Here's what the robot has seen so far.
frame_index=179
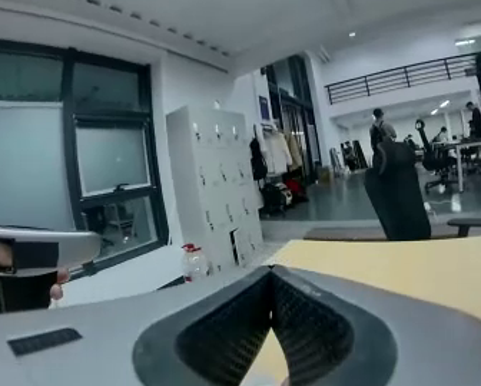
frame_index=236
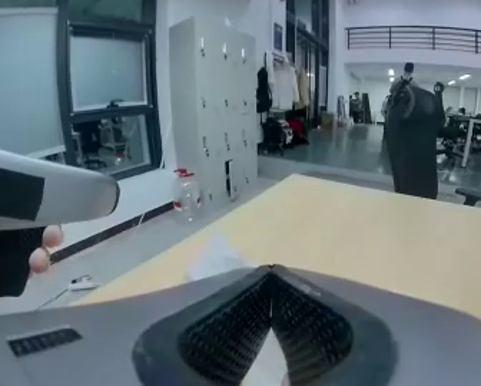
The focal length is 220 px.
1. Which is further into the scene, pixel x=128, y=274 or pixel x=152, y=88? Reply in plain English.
Pixel x=152, y=88 sits farther back.
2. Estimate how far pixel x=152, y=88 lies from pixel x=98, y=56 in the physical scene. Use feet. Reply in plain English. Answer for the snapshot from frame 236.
About 2.0 feet, straight-line.
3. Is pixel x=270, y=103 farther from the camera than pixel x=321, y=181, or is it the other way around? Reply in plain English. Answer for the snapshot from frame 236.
My answer is pixel x=270, y=103.
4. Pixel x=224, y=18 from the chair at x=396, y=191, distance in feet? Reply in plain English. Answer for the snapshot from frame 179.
approx 7.8 feet
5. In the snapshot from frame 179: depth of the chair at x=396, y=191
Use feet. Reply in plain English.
Estimated at 3.0 feet.
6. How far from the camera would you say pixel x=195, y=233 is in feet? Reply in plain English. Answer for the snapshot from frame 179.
It's roughly 7.3 feet from the lens.
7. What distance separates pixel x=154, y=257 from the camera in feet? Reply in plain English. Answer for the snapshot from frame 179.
Its depth is about 7.7 feet.
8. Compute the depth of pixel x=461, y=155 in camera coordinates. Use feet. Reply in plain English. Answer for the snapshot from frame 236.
Somewhere near 7.1 feet.
